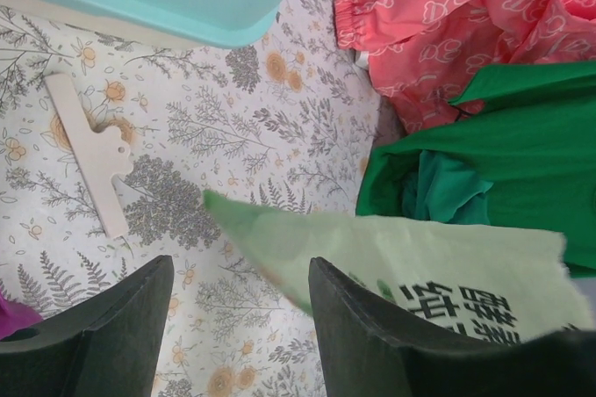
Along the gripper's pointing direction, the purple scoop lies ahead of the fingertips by 0.04 meters.
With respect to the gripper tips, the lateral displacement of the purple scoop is 0.18 meters left.
